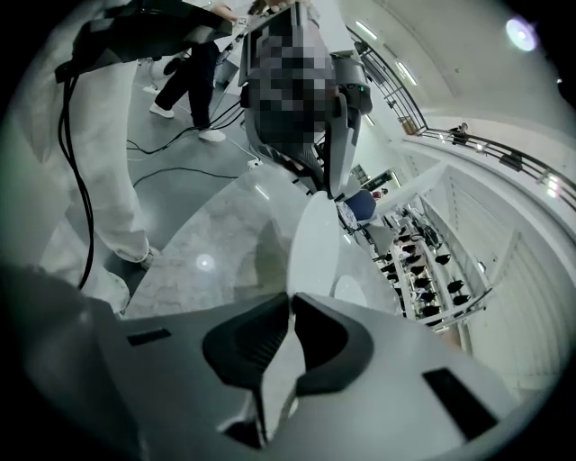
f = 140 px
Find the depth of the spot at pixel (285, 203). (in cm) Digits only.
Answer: 24.6
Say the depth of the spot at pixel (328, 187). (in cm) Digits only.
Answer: 15.0
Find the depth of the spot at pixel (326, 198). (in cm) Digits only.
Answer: 15.7
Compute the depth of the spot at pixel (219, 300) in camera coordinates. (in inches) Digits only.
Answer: 4.2
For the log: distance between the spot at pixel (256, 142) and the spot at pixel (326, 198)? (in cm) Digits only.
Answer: 9.7
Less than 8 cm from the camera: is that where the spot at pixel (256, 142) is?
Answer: no
